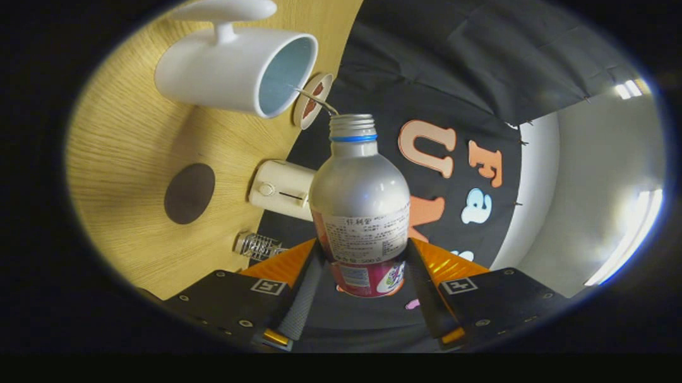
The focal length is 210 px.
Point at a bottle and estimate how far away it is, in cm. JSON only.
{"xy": [360, 190], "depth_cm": 10.3}
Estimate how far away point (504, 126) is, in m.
0.957
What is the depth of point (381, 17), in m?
0.516
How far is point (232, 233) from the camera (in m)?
0.433
